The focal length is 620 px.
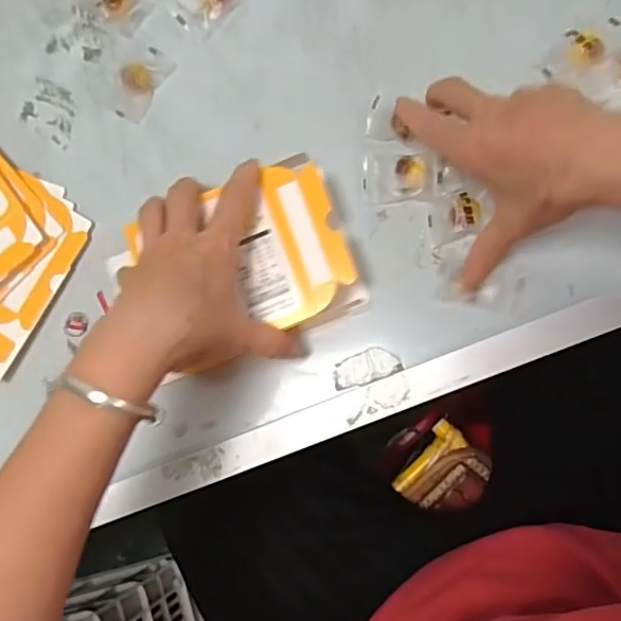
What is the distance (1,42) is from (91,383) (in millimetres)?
341

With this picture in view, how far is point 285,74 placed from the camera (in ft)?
1.51

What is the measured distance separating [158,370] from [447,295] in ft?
0.65

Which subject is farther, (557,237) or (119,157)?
(119,157)

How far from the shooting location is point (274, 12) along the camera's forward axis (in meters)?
0.47

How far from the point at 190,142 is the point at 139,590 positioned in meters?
0.72

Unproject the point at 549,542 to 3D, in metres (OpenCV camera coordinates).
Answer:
(0.158, 0.154, 0.386)

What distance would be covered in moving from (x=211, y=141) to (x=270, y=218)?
9.3cm

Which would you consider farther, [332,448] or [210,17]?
[332,448]

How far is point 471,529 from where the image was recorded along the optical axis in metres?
0.48

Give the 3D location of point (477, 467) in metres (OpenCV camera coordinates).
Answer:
(0.152, 0.143, 0.537)

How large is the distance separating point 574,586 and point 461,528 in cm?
13.6

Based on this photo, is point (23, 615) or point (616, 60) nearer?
point (23, 615)

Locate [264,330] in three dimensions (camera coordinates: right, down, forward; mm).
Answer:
(-27, 14, 385)

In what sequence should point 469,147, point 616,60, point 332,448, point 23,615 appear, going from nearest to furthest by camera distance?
1. point 23,615
2. point 469,147
3. point 616,60
4. point 332,448

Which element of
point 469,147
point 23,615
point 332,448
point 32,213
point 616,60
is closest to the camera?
point 23,615

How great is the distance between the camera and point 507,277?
39.8 cm

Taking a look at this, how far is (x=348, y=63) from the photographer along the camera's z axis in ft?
1.48

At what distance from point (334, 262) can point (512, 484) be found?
0.24 metres

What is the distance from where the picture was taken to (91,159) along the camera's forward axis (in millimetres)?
482

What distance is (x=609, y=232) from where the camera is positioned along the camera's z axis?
401 mm

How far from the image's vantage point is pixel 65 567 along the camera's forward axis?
287 mm

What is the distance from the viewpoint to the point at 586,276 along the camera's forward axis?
1.311 feet
